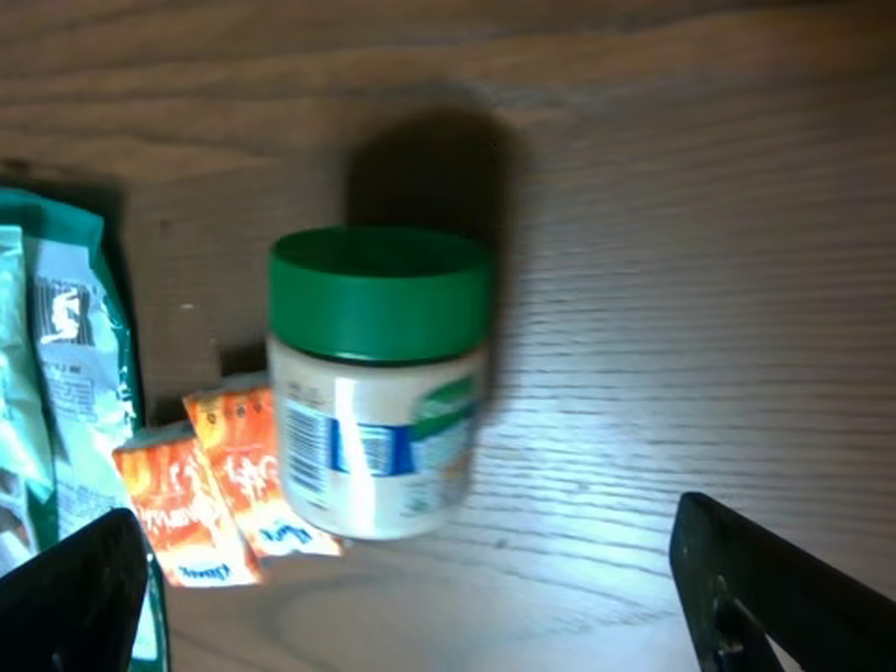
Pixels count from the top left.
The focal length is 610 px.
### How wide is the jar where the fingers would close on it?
~0.061 m

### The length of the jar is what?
~0.093 m

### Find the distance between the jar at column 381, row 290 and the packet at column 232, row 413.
~0.101 m

